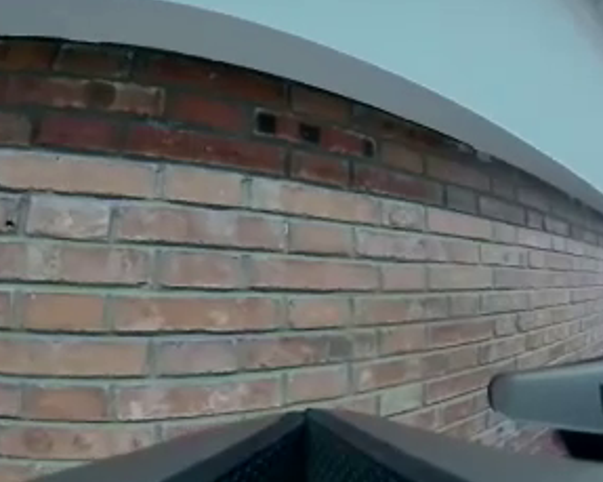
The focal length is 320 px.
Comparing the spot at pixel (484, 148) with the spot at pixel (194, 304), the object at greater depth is the spot at pixel (484, 148).
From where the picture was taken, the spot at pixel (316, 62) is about 40.9 centimeters away.
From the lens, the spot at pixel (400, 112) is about 53.6 centimeters away.
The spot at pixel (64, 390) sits 32.3 centimeters from the camera.
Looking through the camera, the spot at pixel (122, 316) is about 36.9 centimeters away.
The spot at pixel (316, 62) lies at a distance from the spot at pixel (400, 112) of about 20.2 centimeters.
